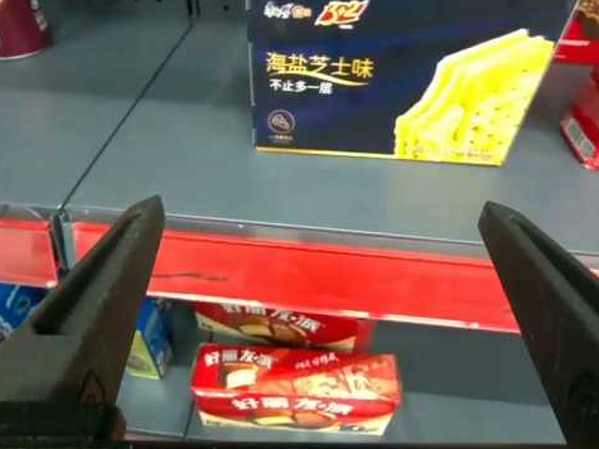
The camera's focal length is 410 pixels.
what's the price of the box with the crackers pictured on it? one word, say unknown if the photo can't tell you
Unknown
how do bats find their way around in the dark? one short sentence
Most bats use echolocation, making calls and listening for the echoes.
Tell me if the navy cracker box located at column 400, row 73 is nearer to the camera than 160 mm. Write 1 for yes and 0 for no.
0
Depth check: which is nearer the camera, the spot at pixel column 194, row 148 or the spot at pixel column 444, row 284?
the spot at pixel column 444, row 284
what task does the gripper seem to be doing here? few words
Picking or stocking shelf items
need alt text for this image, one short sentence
A gripper's two dark fingers in front of store-style shelves holding boxed snacks.
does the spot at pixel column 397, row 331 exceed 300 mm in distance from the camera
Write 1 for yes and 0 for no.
1
